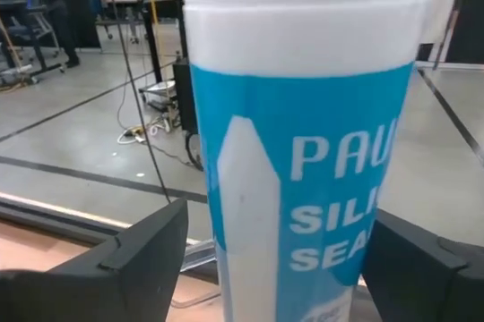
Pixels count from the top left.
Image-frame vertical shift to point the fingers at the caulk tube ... Up
